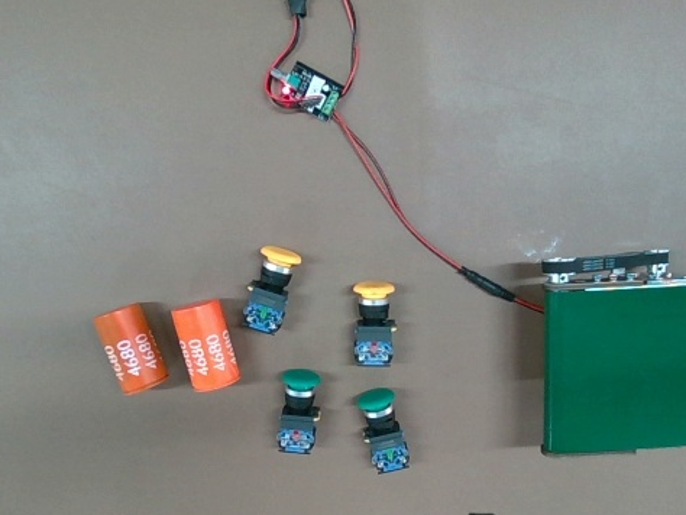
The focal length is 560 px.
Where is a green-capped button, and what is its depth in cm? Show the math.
Position in the image: (298, 379)
Opposite edges: (284, 380), (320, 380)
Span in pixels = 320 - 284 = 36 px
Actual span ≈ 3.5 cm
Depth = focal length * actual span / span in pixels = 560 * 3.5 / 36 = 54.4 cm
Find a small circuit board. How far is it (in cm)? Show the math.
Position in the image: (304, 80)
Opposite edges: (287, 78), (334, 103)
Span in pixels = sqrt((334 - 287)^2 + (103 - 78)^2) = 53 px
Actual span ≈ 4.8 cm
Depth = focal length * actual span / span in pixels = 560 * 4.8 / 53 = 50.7 cm
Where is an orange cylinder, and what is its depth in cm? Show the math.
Position in the image: (125, 333)
Opposite edges: (115, 310), (147, 388)
Span in pixels = sqrt((147 - 115)^2 + (388 - 310)^2) = 84 px
Actual span ≈ 7.9 cm
Depth = focal length * actual span / span in pixels = 560 * 7.9 / 84 = 52.7 cm
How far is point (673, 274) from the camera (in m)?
0.542
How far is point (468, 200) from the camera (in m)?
0.532
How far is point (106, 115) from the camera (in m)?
0.521
